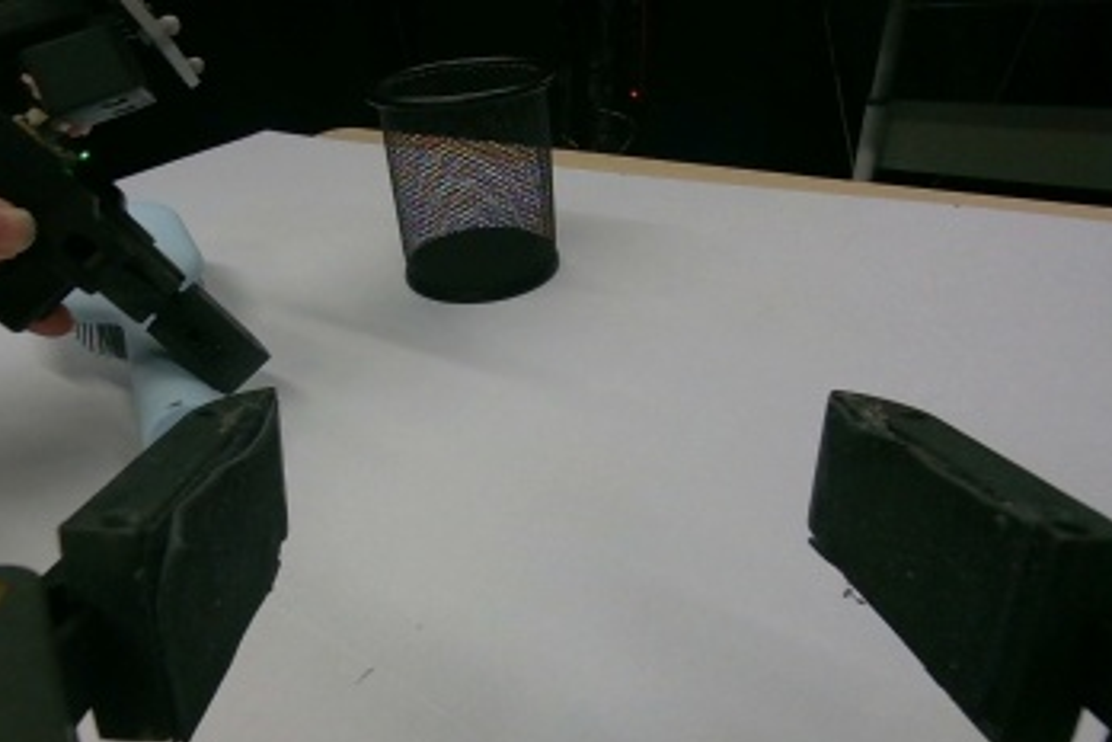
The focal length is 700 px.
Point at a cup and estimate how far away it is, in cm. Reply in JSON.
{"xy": [474, 177], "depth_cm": 31.1}
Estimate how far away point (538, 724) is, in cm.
16.5
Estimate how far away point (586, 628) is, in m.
0.185
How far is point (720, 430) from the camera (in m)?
0.247
